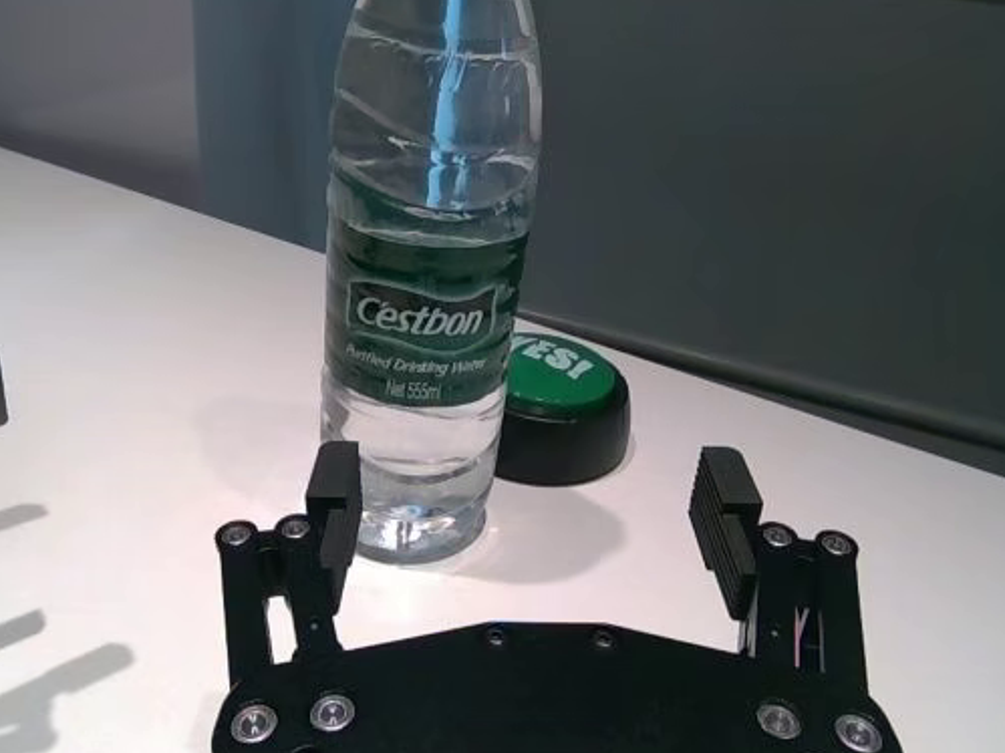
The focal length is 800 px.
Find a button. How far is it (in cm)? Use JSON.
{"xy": [560, 403], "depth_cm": 30.9}
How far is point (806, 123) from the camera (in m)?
0.659
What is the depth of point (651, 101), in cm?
70.6
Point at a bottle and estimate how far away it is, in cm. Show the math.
Location: (432, 222)
Endpoints: (329, 213), (530, 224)
Apparent span = √((530 - 329)² + (224 - 213)²) = 201 px
True span ≈ 5.5 cm
Depth = focal length · true span / apparent span = 800 · 5.5 / 201 = 21.9 cm
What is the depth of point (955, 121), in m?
0.614
